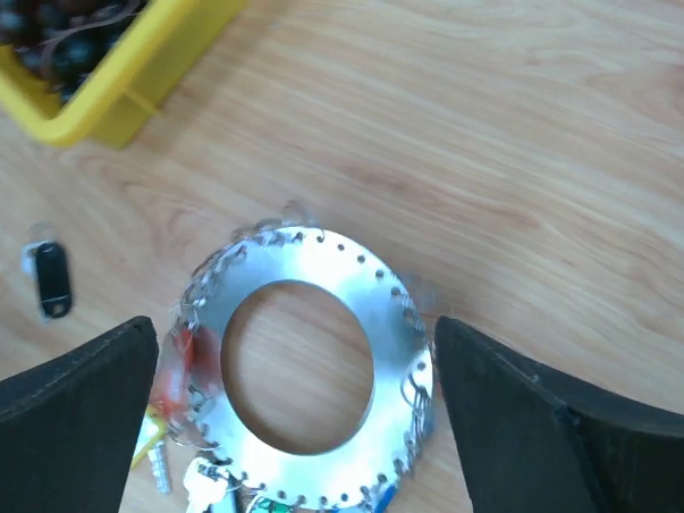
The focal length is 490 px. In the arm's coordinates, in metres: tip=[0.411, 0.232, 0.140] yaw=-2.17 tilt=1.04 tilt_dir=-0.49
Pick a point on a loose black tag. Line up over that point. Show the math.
Loose black tag: pixel (53, 278)
Where the gripper would land: (334, 335)
Error right in the image ≈ -0.177 m
Error up in the image ≈ 0.038 m
Image right, in the arm's axes = (cos(yaw), sin(yaw)) = (cos(-2.17), sin(-2.17)) = (-0.564, -0.826)
Image up, in the arm's axes = (-sin(yaw), cos(yaw)) = (0.826, -0.564)
Move = error right × image right + error up × image up = -0.177 × (-0.564, -0.826) + 0.038 × (0.826, -0.564) = (0.131, 0.125) m
New position = tip + move = (0.411, 0.232) + (0.131, 0.125) = (0.542, 0.357) m
Length of the move = √(0.131² + 0.125²) = 0.181 m
Lined up already (within 0.02 m)? 0.181 ≥ 0.02, so no
